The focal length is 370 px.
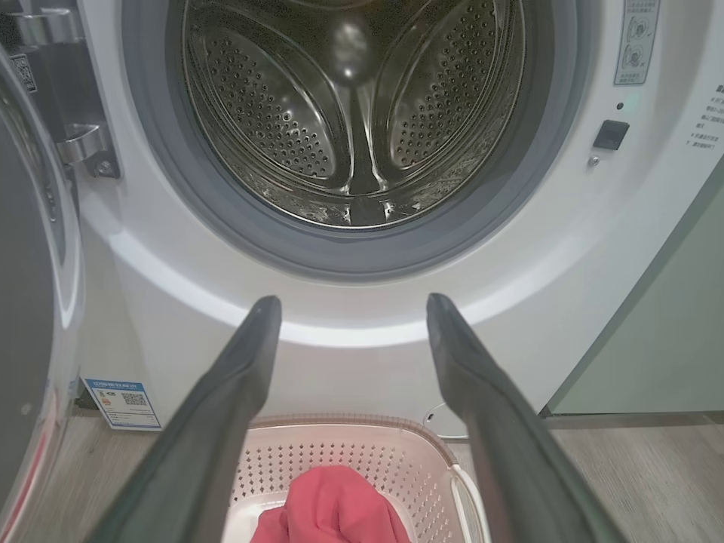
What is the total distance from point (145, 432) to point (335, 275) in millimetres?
429

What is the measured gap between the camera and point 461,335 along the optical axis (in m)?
0.08

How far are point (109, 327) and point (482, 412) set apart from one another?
1.451ft

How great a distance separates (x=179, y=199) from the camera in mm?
327

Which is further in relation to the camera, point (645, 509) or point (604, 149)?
point (645, 509)

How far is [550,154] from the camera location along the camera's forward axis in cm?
31.2

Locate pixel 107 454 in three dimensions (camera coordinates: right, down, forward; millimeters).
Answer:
(-376, 270, 522)

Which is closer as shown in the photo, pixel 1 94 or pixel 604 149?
pixel 1 94

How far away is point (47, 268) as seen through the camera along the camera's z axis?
165mm

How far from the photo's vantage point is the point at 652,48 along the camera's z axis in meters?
0.27

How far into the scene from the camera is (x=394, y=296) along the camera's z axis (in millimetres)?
404

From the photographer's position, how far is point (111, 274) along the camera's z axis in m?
0.35

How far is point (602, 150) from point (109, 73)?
390mm

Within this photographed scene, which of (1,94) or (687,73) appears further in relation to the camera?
(687,73)

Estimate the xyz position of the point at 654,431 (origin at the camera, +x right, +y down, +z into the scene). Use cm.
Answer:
(55.5, 30.2, 65.9)

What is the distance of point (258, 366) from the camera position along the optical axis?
83mm

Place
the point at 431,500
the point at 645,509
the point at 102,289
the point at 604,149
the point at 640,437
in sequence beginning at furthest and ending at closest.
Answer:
the point at 640,437, the point at 645,509, the point at 431,500, the point at 102,289, the point at 604,149

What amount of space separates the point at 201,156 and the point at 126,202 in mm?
81

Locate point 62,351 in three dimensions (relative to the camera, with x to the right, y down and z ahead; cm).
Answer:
(-14.6, 3.9, 17.5)

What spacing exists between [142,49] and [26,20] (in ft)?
0.21

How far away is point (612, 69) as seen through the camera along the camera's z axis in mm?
274

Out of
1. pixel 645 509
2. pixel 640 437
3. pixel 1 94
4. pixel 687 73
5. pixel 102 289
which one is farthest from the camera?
pixel 640 437

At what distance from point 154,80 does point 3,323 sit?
18.9 cm
